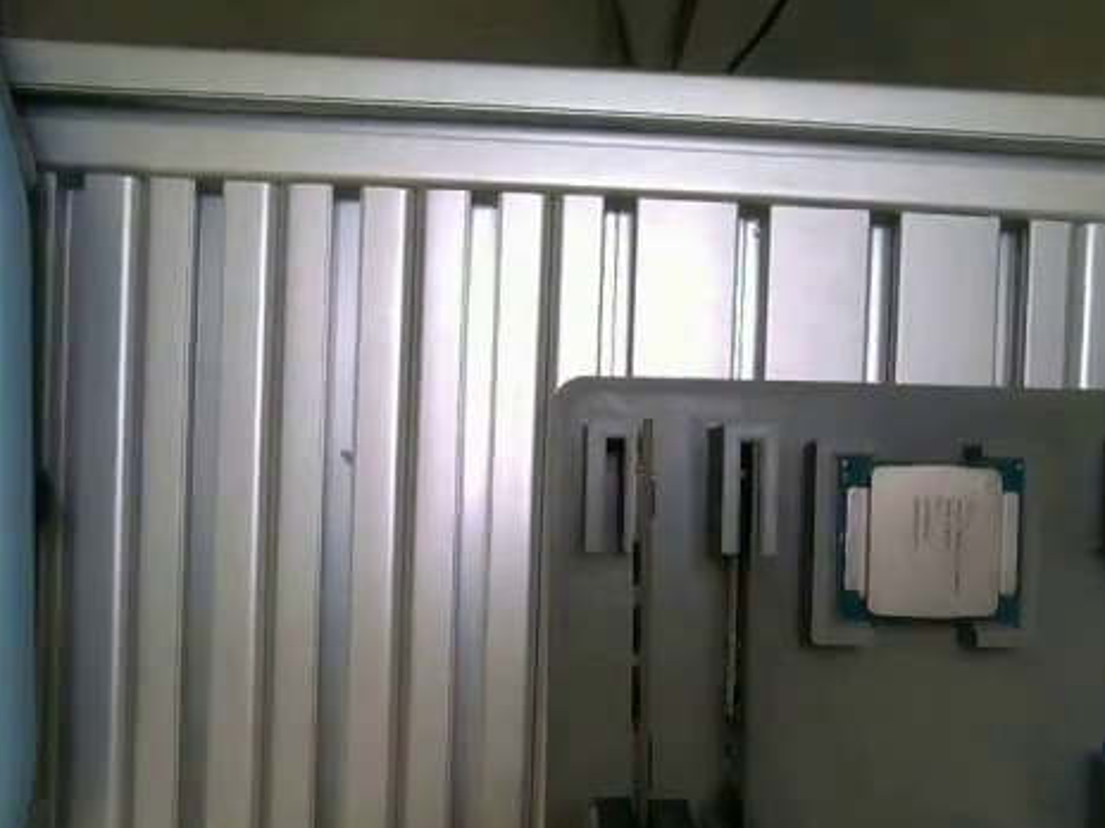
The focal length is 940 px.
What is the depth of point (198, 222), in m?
0.276
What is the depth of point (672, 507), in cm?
27.1
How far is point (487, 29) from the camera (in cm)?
108.9
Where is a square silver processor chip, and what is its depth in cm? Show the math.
Pixel: (937, 519)
Endpoints: (940, 465), (940, 617)
Size in the image = 617 - 465 = 152 px
Physical size ≈ 4.2 cm
Distance from the camera = focal length * physical size / size in the image = 940 * 4.2 / 152 = 26.0 cm
